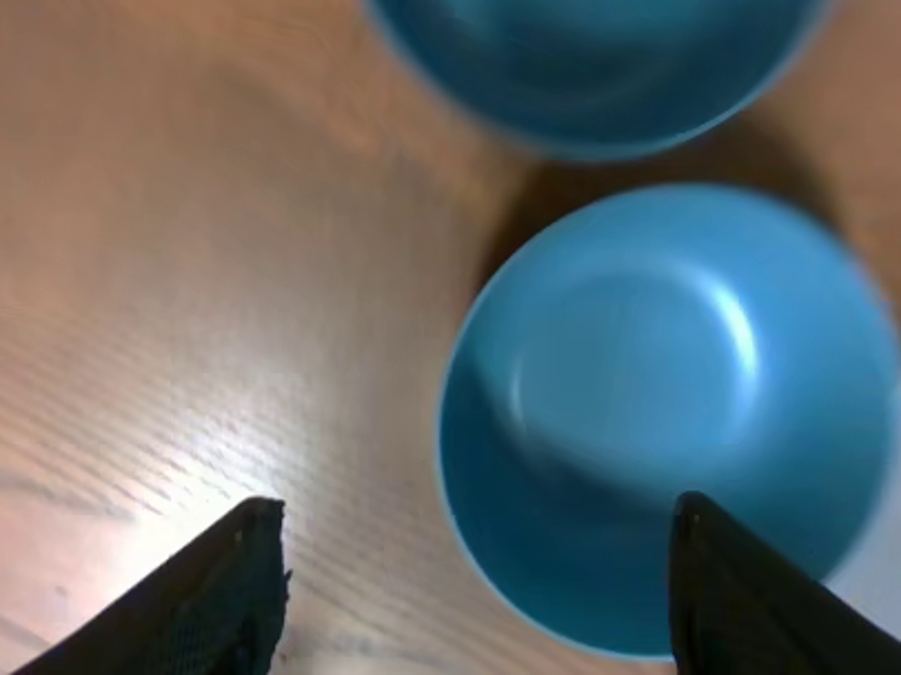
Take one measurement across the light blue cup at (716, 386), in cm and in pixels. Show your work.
True size: about 16.7 cm
Endpoints: (451, 521), (883, 302)
Size in pixels = sqrt((883 - 451)^2 + (521 - 302)^2) = 484 px
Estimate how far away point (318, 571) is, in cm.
30.6
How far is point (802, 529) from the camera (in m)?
0.28
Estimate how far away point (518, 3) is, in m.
0.29
